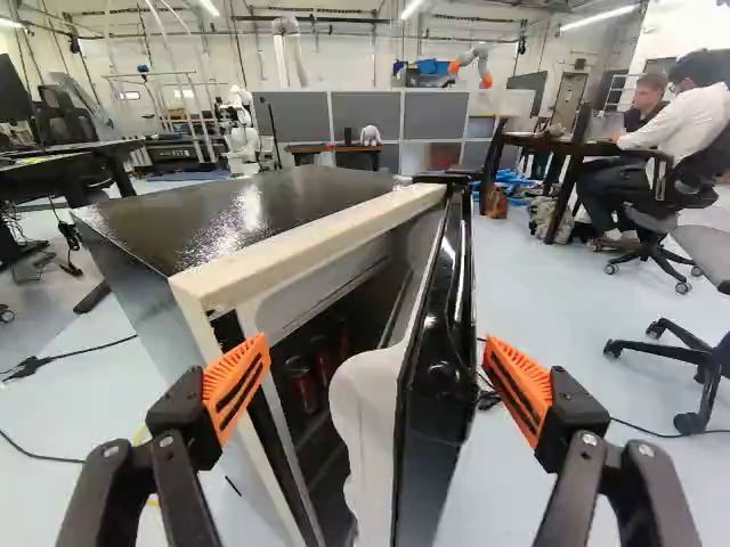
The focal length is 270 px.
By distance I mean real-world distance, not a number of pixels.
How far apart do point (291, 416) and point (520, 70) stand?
855.8 centimetres

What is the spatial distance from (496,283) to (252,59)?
695.5 centimetres

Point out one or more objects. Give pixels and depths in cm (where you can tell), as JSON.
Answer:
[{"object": "door", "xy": [438, 386]}, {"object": "partly open fridge", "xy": [268, 217], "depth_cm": 33.2}]

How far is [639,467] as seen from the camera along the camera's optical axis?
0.306ft

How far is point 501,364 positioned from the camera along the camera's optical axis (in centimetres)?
15.5

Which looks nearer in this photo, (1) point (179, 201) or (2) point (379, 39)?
(1) point (179, 201)

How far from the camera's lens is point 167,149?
463.5 cm

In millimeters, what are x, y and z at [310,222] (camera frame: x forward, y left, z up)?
(312, 75, 69)

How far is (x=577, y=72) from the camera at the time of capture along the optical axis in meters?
5.993

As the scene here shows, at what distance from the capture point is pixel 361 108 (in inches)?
123.06

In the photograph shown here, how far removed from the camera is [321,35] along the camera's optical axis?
18.968ft

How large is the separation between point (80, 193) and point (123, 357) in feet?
3.533

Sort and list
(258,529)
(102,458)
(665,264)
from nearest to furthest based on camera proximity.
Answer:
(102,458) → (258,529) → (665,264)

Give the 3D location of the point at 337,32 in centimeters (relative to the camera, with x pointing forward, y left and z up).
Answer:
(580.3, 84.2, 542.2)

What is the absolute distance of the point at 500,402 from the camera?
1016mm

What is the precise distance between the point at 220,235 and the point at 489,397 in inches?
41.92

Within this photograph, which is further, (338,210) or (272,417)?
(338,210)

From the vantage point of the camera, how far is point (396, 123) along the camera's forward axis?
3.315 meters
